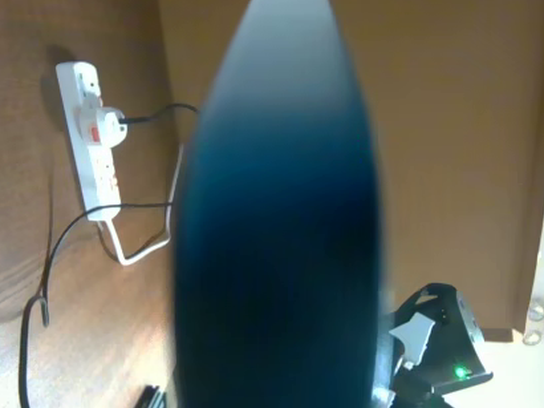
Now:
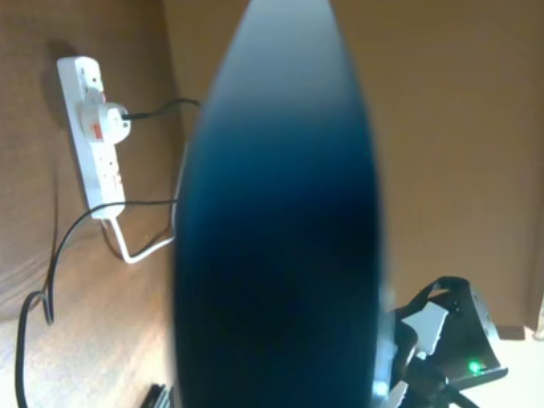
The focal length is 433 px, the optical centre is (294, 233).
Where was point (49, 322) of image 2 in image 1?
[45, 322]
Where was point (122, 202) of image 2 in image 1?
[118, 205]
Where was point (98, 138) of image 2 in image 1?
[96, 142]
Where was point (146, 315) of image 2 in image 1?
[141, 317]
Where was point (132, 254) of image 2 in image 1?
[127, 256]
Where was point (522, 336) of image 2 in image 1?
[510, 339]
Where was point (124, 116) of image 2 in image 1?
[120, 120]
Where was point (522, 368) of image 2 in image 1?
[508, 372]
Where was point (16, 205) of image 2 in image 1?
[15, 206]
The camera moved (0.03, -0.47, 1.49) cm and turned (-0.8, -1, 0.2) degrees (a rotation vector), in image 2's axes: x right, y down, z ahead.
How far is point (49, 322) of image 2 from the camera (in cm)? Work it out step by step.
In image 1: (45, 322)
Lens distortion: small
Without the rotation = (45, 322) rotated by (0.8, 1, -0.2) degrees = (56, 316)
Parallax in x = 56 - 49 = 7 px, too small to triangulate
Depth by eye ≈ 49.2 cm
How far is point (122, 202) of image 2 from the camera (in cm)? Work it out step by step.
In image 1: (118, 205)
Lens distortion: small
Without the rotation = (118, 205) rotated by (0.8, 1, -0.2) degrees = (126, 200)
Parallax in x = 126 - 122 = 4 px, too small to triangulate
Depth by eye ≈ 61.9 cm
